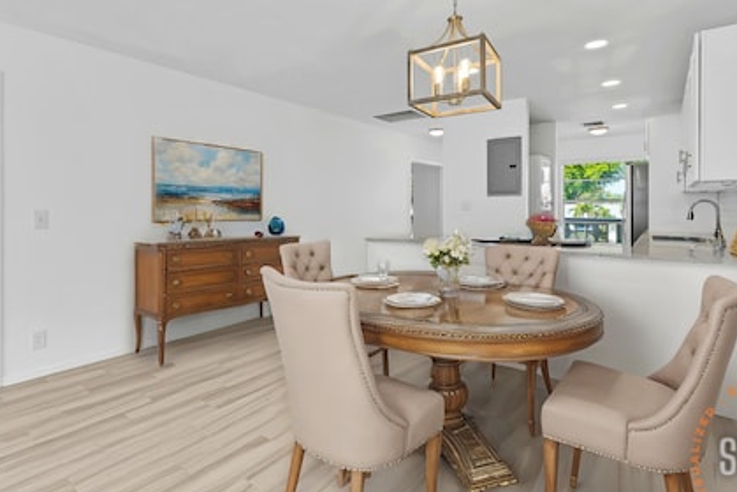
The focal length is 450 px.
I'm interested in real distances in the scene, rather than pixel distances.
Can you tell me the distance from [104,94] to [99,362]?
2.12 meters

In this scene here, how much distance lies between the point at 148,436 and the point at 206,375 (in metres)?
0.85

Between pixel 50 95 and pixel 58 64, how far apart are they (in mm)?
250

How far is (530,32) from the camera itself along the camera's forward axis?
3108 millimetres

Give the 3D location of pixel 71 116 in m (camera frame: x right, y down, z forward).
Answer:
(-2.26, -0.99, 3.11)

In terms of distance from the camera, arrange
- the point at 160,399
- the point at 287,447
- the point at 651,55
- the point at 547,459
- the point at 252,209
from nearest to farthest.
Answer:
the point at 547,459, the point at 287,447, the point at 160,399, the point at 651,55, the point at 252,209

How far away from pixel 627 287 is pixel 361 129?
4.04m

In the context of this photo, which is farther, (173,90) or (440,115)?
(173,90)

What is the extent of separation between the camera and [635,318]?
3084 millimetres

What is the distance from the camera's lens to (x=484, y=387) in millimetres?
3193

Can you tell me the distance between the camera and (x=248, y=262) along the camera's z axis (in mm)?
4048

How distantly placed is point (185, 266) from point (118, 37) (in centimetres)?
180

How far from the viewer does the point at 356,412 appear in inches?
60.2

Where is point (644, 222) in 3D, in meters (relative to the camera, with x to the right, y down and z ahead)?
(3.85, -0.39, 6.67)

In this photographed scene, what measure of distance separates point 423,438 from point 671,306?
210 centimetres

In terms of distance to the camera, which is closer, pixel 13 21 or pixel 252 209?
pixel 13 21

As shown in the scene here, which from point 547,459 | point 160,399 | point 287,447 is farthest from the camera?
point 160,399

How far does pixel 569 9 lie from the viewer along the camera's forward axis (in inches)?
108

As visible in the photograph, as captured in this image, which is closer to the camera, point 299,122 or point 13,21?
point 13,21

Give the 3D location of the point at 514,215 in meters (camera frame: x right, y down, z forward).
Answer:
(1.59, -0.38, 5.11)

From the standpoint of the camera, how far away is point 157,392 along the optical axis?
295cm

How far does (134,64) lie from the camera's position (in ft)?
11.3

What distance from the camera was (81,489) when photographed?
196 centimetres
